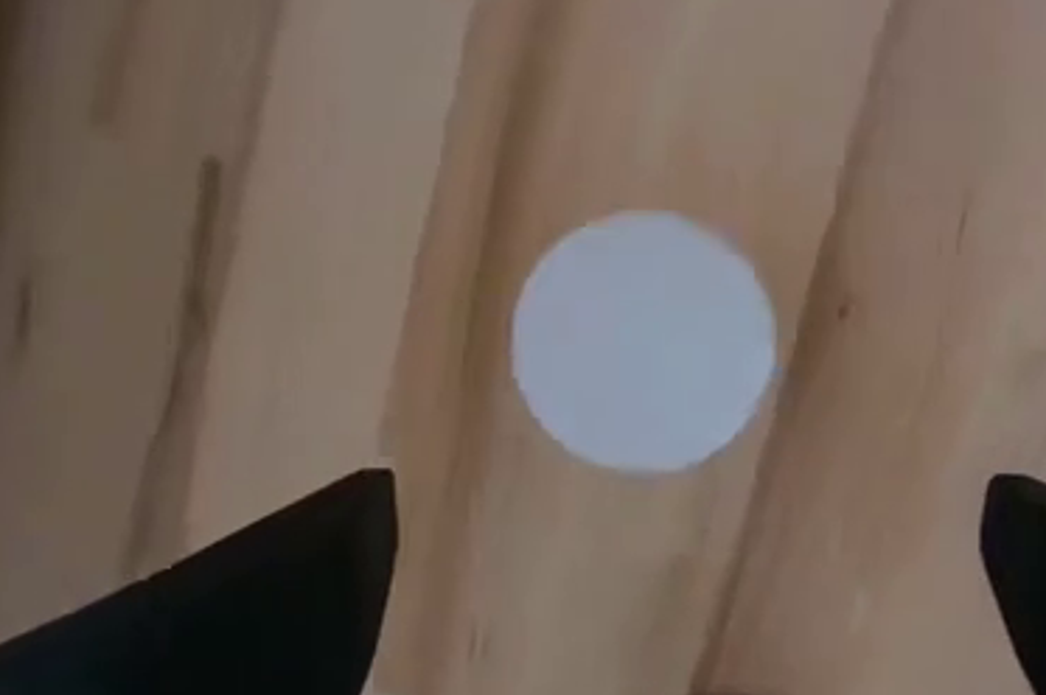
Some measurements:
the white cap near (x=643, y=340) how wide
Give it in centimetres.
around 4.5 cm
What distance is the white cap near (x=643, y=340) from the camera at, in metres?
around 0.154 m
